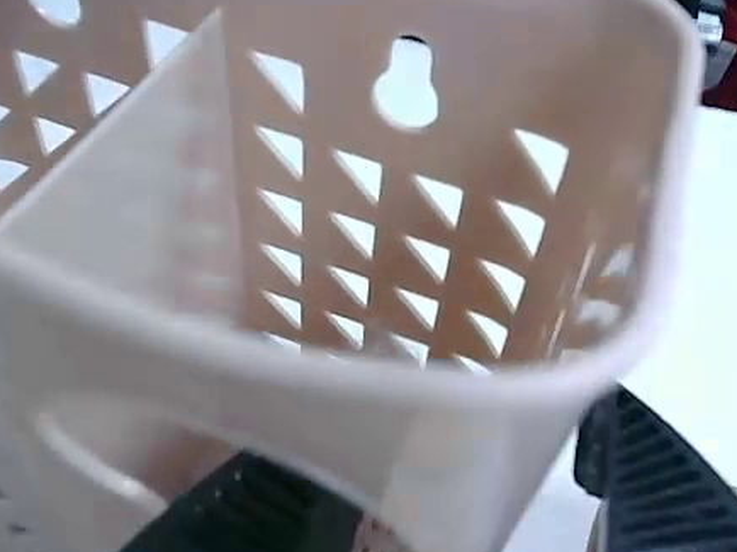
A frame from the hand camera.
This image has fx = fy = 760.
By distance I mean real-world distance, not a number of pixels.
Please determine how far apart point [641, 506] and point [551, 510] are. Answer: ~0.138 m.
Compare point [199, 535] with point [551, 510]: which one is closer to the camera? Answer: Point [199, 535].
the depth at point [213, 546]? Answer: ~0.093 m.
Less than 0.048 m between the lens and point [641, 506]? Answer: No.
